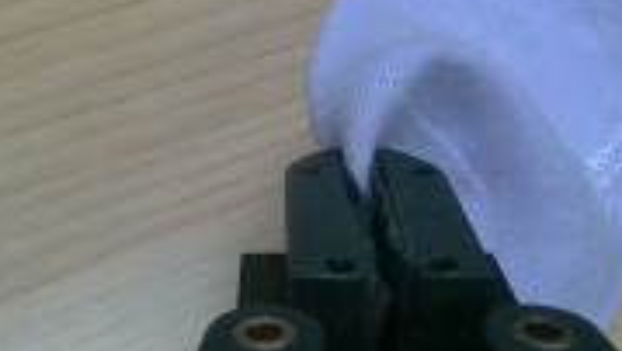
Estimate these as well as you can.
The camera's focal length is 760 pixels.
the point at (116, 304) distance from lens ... 6 inches.
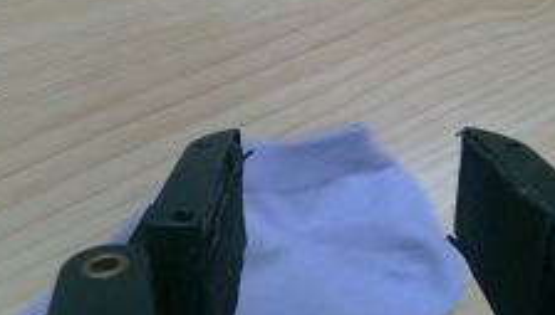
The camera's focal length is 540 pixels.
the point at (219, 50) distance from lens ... 8 inches.
